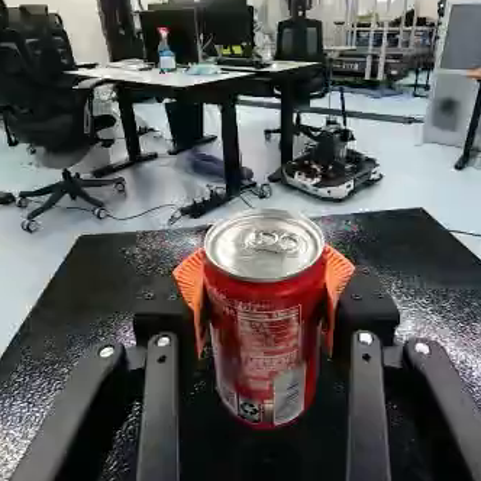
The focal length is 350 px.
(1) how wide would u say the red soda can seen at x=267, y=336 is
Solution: about 0.05 m
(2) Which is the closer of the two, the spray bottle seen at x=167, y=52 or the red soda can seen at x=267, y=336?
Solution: the red soda can
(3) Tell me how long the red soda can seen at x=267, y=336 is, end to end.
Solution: about 0.11 m
